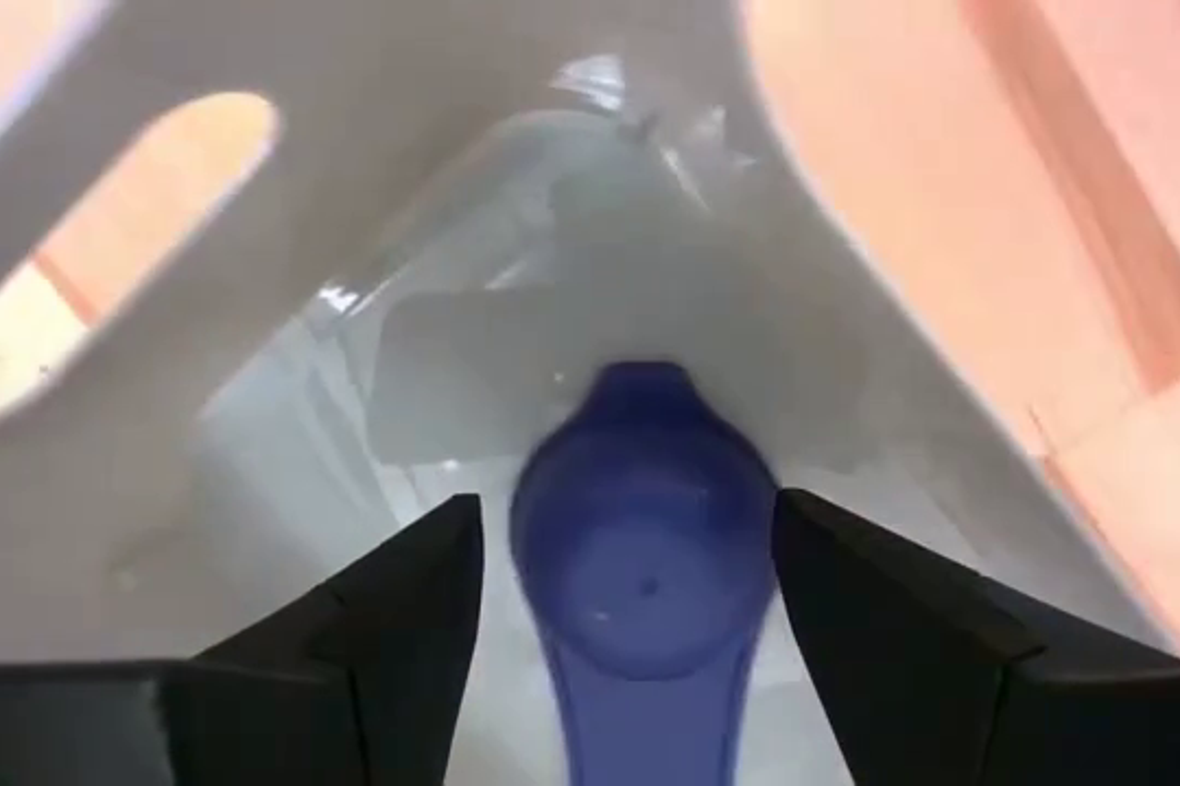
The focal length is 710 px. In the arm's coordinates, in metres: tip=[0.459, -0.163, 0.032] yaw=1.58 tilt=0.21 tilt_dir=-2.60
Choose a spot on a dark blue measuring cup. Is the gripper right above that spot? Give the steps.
Dark blue measuring cup: at (641, 549)
Spot straight below the gripper: (628, 503)
Error right in the picture ≈ 0.002 m
Error up in the picture ≈ -0.008 m
Picture right, in the arm's axes = (cos(yaw), sin(yaw)) = (cos(1.58), sin(1.58)) = (-0.009, 1.000)
Picture up, in the arm's axes = (-sin(yaw), cos(yaw)) = (-1.000, -0.009)
Move = error right × picture right + error up × picture up = 0.002 × (-0.009, 1.000) + (-0.008) × (-1.000, -0.009) = (0.008, 0.002) m
Goal = tip + move = (0.459, -0.163) + (0.008, 0.002) = (0.467, -0.161) m
Distance to move = √(0.008² + 0.002²) = 0.008 m
Lined up (within 0.02 m)? 0.008 < 0.02, so yes
